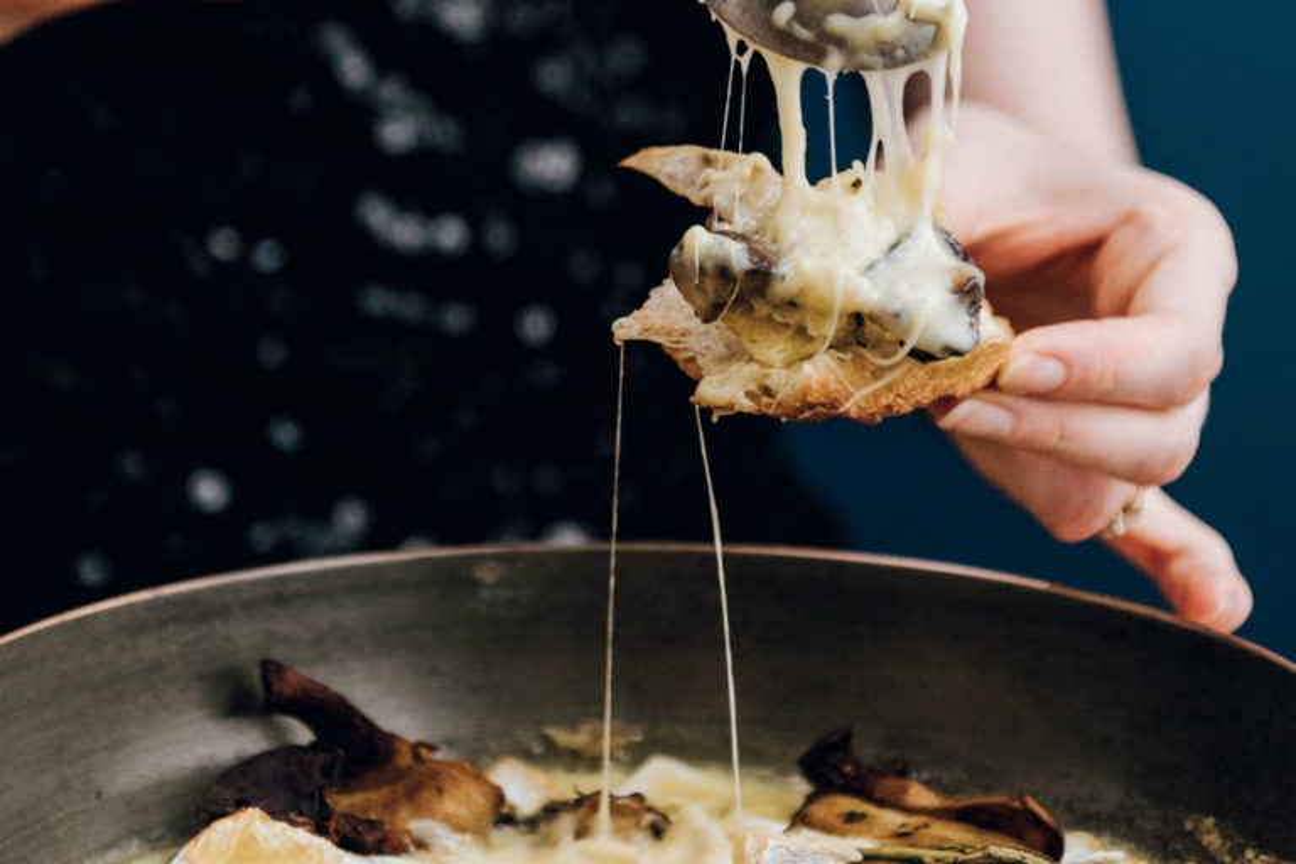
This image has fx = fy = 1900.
[request] Looking at this photo, what's the depth of the crusty bread at (805, 378)?
[reply] 39.6 centimeters
[request] How long is the crusty bread at (805, 378) in reality?
[reply] 8.2 centimeters
[request] Q: distance between the cooked mushroom at (351, 775) and the crusty bread at (805, 378)?
[reply] 14.7 centimeters
